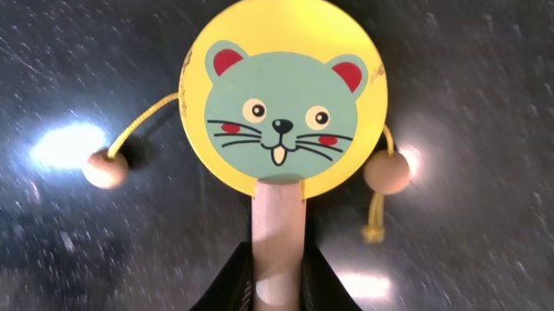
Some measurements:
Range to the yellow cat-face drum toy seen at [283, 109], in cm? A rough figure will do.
Around 8 cm.
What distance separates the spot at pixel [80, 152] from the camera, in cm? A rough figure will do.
Around 10 cm.
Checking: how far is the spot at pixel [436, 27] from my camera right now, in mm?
Around 78 mm.
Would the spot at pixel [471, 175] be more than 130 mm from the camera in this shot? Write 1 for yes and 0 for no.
0
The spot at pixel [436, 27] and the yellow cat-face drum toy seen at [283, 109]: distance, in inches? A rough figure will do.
Around 2 in.
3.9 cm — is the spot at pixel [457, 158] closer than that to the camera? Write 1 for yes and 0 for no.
0
